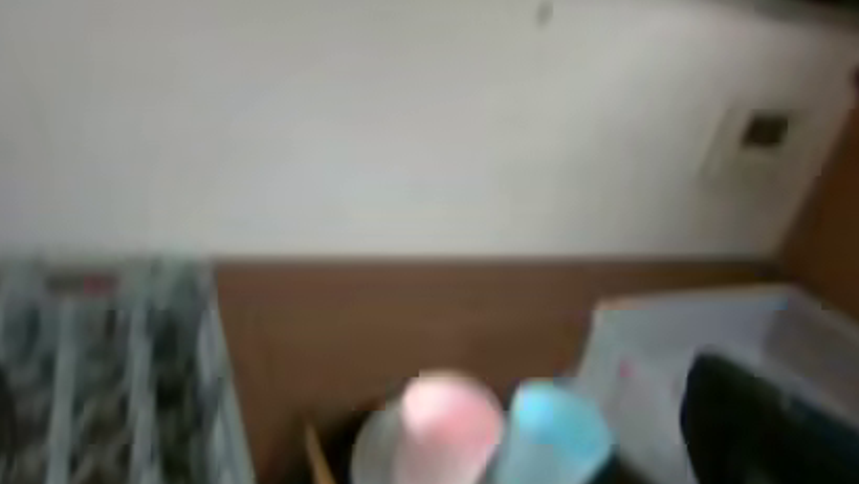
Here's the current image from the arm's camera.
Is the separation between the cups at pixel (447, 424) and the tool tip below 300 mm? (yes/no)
No.
